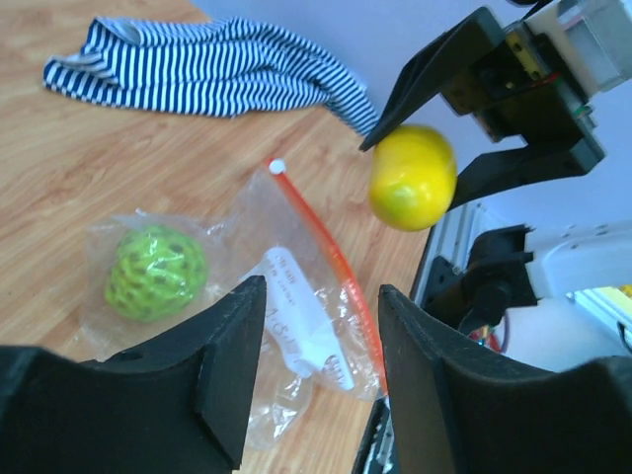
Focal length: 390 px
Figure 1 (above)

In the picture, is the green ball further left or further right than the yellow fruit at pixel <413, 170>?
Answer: Left
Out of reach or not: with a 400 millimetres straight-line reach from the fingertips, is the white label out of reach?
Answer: No
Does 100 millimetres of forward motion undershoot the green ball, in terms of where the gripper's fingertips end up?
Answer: No
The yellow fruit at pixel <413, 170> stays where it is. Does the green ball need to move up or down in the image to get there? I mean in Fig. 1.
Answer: Up
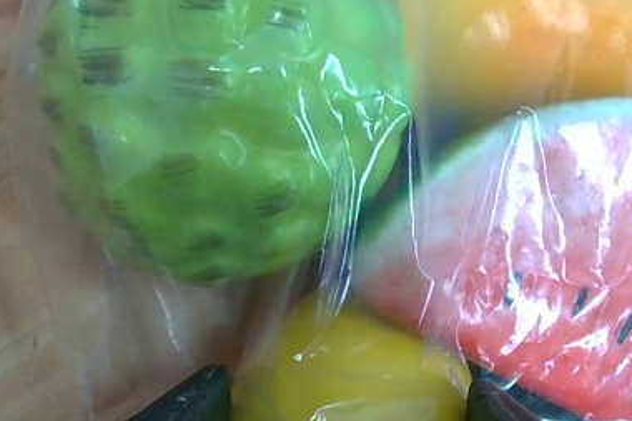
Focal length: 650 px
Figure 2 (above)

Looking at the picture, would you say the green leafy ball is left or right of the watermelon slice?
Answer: Left
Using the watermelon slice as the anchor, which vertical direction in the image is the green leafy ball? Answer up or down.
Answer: Up
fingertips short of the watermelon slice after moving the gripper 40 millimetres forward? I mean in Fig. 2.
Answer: No
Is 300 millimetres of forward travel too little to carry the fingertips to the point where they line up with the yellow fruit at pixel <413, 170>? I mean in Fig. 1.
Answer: No
